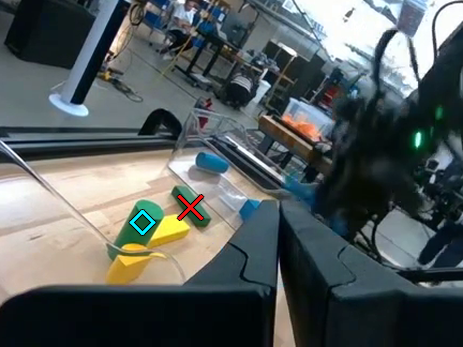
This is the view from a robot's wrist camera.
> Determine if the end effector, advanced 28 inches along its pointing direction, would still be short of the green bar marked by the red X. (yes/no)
no
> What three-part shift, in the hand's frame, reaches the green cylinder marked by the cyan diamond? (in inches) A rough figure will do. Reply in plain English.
4 inches to the left, 4 inches down and 7 inches forward, relative to the hand.
